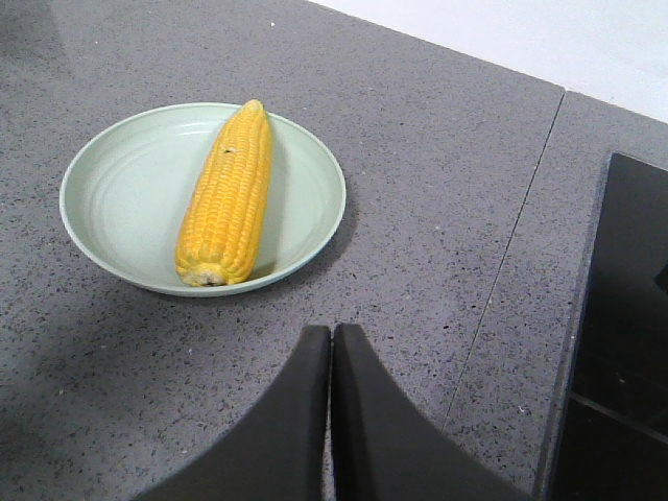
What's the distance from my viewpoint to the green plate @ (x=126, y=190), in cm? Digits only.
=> 38
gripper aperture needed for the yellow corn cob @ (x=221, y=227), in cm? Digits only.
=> 5
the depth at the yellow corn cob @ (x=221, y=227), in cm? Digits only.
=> 31
